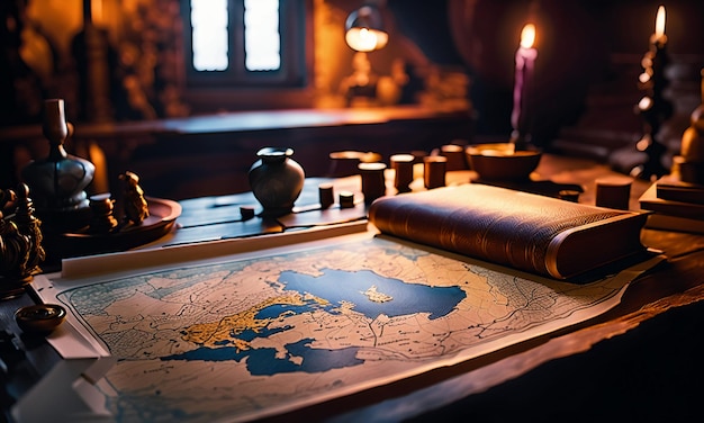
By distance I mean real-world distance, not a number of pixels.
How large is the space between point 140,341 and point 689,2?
141 inches

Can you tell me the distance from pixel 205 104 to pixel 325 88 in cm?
98

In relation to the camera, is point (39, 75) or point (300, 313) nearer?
point (300, 313)

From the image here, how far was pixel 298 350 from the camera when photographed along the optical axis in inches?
45.0

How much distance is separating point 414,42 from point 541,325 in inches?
189

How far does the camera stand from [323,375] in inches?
41.4

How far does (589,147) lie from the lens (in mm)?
3590

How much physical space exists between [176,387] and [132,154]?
3190 millimetres

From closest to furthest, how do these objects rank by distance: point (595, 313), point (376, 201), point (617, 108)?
point (595, 313)
point (376, 201)
point (617, 108)

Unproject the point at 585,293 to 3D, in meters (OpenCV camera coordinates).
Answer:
(0.44, 0.15, 1.42)

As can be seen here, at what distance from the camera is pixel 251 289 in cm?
145

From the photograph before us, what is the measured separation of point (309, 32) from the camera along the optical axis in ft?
17.9

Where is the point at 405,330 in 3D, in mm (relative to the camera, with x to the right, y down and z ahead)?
(87, 194, 1226)

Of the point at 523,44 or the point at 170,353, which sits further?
the point at 523,44

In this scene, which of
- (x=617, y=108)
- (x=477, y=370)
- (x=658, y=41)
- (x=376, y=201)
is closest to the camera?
(x=477, y=370)

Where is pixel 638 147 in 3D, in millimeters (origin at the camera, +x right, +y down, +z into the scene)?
(1025, -228, 2689)

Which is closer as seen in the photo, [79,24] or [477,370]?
[477,370]

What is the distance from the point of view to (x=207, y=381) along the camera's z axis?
1035 mm

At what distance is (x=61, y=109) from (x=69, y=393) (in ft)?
3.34

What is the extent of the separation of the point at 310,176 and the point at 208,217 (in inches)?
101

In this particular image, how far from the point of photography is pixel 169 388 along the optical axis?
102 centimetres

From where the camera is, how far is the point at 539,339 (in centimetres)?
120

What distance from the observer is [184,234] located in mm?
1836
